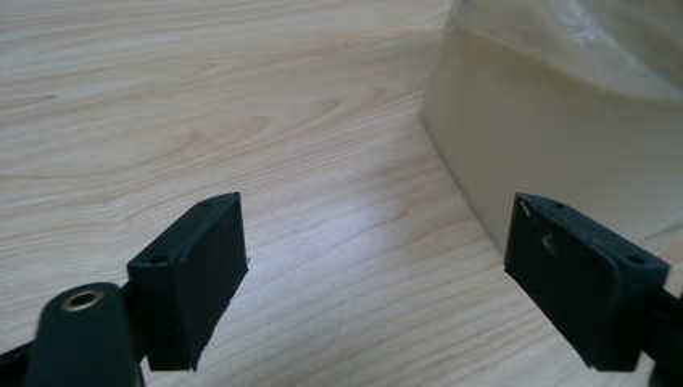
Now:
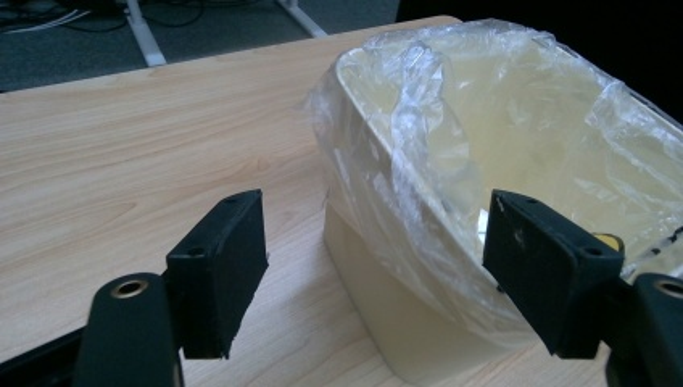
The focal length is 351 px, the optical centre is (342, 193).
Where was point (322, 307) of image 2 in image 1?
[420, 182]
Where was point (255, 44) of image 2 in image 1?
out of view
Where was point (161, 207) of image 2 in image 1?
[243, 69]
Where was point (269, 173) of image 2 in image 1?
[359, 50]
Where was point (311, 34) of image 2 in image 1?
out of view
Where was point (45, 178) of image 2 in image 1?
[127, 33]
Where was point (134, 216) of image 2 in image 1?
[214, 75]
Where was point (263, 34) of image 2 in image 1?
out of view
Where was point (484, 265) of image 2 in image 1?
on the gripper
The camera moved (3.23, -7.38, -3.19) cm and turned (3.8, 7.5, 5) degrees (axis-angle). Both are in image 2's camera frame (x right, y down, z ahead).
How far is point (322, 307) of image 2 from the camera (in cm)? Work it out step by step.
Match in image 1: (420, 182)
Lens distortion: small
Without the rotation = (420, 182) rotated by (-3.8, -7.5, -5) degrees = (373, 201)
Shift in y = 201 - 307 = -106 px
Pixels from centre = 201 - 193 = 8 px
Depth = (focal length * move down - pixels from centre * move ahead) / shift = (351 * (-7.38) - 8 * (-3.19)) / (-106) = (-2590.38 - (-25.52)) / (-106) = -2564.86 / (-106) = 24.2 cm
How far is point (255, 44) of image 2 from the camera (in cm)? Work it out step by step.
Match in image 1: out of view, so can't triangulate
Depth by eye: about 160.1 cm
